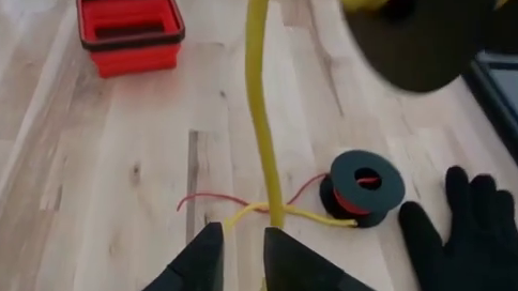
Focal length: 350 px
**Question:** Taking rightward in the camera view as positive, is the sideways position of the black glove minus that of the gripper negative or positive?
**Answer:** Positive.

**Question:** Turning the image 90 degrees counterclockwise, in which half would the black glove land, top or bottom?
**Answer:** Top.

